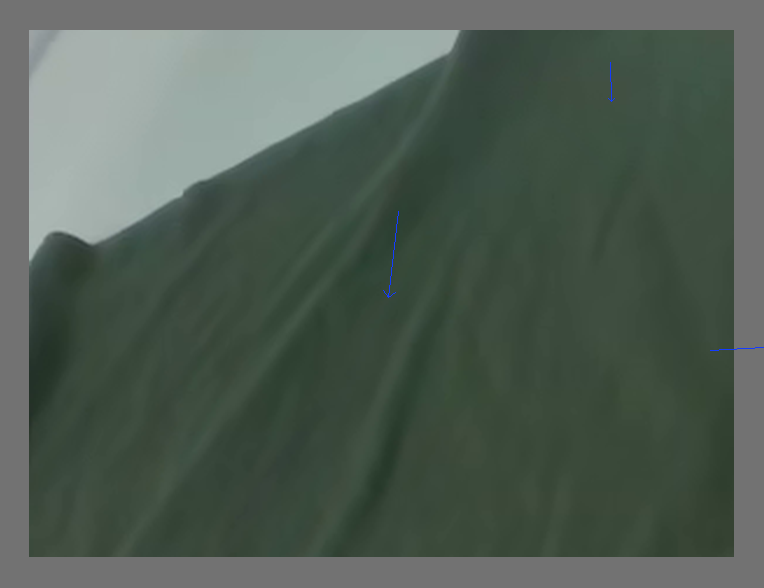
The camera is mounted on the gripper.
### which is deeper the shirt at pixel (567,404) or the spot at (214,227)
The spot at (214,227) is farther.

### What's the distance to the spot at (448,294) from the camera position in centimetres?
Depth: 46cm.

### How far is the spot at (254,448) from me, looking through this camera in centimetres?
That's 47cm.

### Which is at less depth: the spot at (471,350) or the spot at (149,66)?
It looks like the spot at (471,350) is nearer.

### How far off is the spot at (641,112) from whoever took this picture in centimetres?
Roughly 45cm.

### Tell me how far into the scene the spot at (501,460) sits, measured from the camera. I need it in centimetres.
37cm, roughly.

